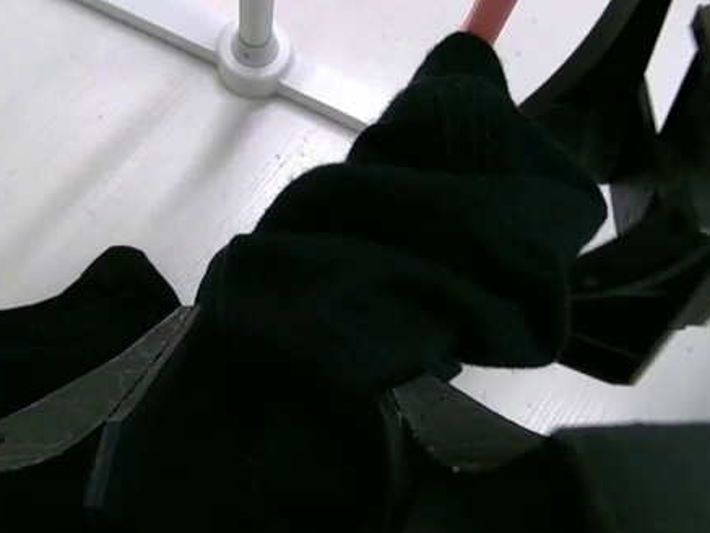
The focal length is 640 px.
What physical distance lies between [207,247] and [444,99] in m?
0.352

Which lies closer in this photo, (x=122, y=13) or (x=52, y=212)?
(x=52, y=212)

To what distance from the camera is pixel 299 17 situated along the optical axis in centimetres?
51.9

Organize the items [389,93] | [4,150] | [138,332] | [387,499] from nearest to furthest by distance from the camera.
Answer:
[387,499], [138,332], [4,150], [389,93]

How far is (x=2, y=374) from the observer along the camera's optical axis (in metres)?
0.384

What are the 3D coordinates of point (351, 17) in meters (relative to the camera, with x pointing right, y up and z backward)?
(-0.003, 0.208, -0.528)

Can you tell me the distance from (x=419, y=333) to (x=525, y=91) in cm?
46.8

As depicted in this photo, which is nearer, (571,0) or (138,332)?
(138,332)

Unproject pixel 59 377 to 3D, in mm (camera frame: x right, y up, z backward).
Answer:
(-189, -71, -391)

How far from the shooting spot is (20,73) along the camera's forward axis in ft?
1.524

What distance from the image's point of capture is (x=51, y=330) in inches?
15.91

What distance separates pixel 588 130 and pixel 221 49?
0.306 metres

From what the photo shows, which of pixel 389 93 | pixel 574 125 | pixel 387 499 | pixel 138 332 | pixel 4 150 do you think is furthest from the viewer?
pixel 389 93

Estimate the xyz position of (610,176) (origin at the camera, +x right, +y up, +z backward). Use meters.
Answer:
(0.107, 0.038, -0.278)

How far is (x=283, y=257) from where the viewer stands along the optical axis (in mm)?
117

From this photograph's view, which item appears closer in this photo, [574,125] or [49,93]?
[574,125]

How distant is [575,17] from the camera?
0.567m

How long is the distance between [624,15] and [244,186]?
308mm

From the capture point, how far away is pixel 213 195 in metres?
0.466

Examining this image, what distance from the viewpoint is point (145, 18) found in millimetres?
476

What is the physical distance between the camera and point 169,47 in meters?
0.492

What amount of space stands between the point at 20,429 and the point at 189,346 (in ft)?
0.153
